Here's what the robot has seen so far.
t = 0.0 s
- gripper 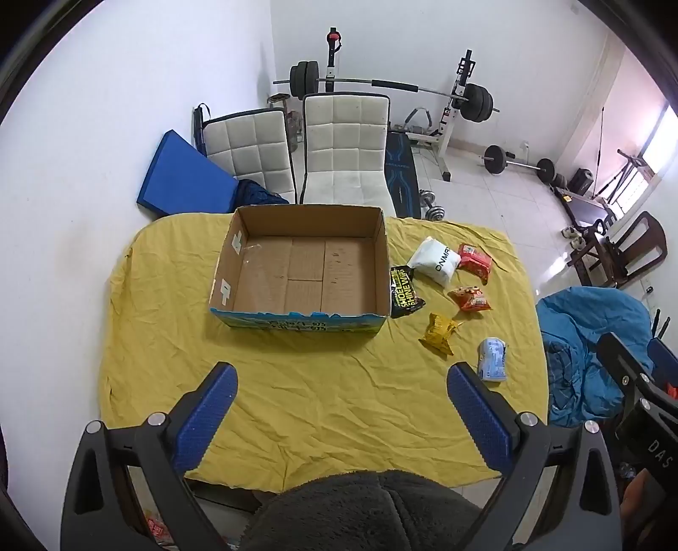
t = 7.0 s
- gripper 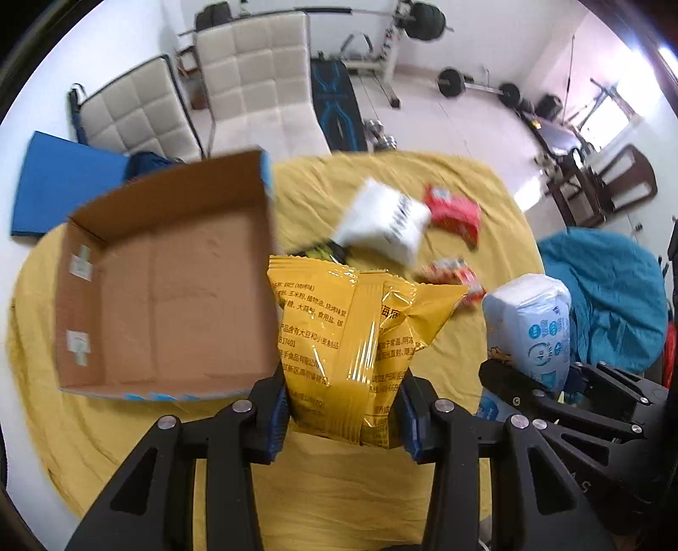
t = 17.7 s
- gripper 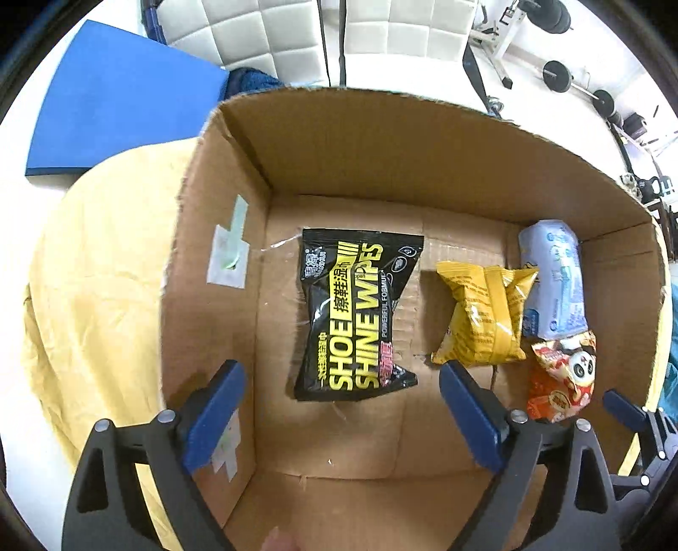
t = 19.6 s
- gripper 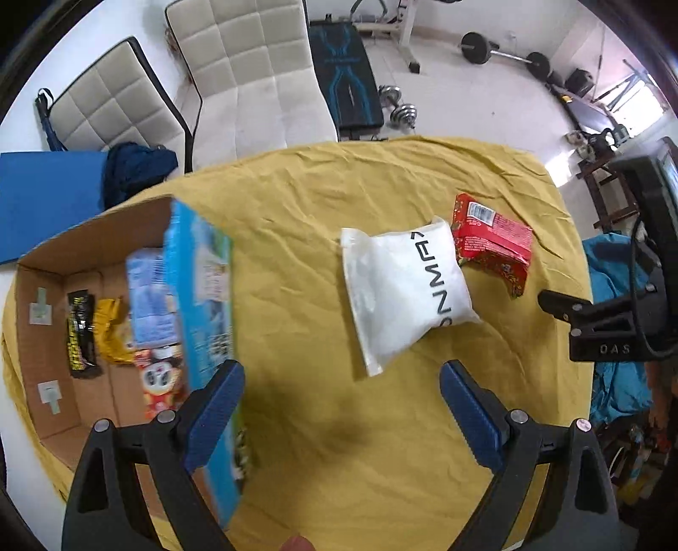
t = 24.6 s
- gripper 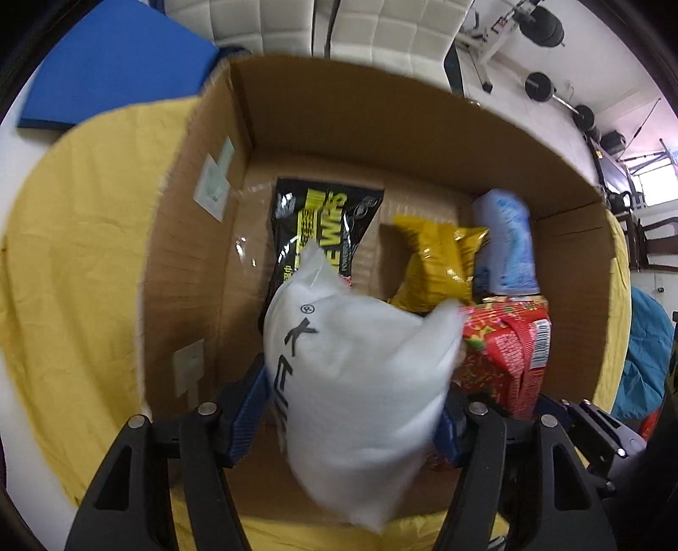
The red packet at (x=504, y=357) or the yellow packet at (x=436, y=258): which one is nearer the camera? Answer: red packet
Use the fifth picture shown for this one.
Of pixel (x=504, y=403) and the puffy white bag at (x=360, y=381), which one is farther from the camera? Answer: pixel (x=504, y=403)
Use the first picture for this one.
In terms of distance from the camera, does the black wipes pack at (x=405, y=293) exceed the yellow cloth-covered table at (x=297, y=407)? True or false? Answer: True
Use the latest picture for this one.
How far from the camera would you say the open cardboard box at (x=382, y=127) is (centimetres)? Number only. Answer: 15.5
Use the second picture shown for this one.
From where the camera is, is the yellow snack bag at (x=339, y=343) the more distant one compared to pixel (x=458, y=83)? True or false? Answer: False
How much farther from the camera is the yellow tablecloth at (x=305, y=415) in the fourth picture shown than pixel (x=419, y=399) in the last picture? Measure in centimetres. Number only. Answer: 14.7
